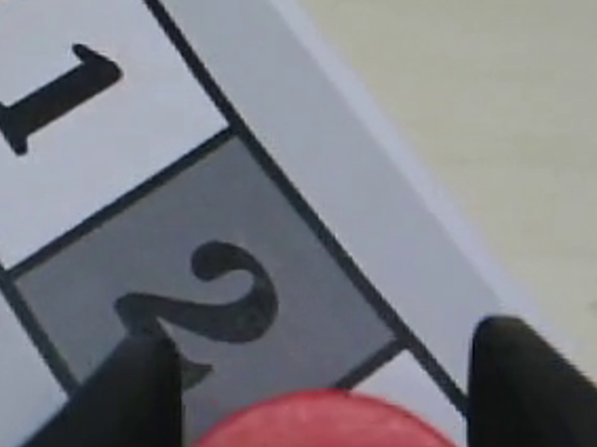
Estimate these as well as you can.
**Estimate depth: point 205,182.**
~6.8 inches

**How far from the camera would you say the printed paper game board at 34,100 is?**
~7.1 inches

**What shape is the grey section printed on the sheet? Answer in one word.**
Square

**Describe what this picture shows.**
A close-up shows a rounded red object between two dark gripper fingers, over a sheet printed with numbered white and grey squares on a pale surface.

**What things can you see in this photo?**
A printed sheet with numbered squares, a rounded red object, two dark gripper fingers and a pale surface are in view.

